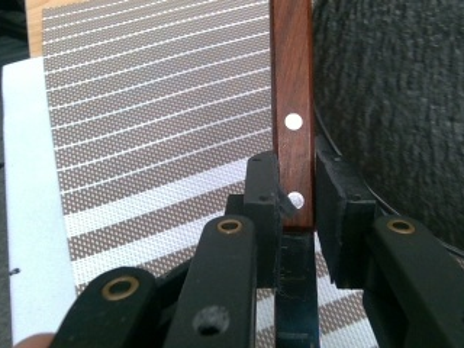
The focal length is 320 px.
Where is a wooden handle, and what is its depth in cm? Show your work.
Position in the image: (296, 128)
Edges: (272, 115), (311, 114)
Span in pixels = √((311 - 272)² + (115 - 114)²) = 39 px
True span ≈ 1.3 cm
Distance = focal length · true span / span in pixels = 320 · 1.3 / 39 = 10.7 cm
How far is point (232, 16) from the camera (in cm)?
19.9
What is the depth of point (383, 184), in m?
0.139
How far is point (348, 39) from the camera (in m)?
0.173
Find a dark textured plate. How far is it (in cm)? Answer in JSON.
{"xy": [444, 73], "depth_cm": 17.5}
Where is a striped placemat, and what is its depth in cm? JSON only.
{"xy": [158, 64], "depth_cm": 18.5}
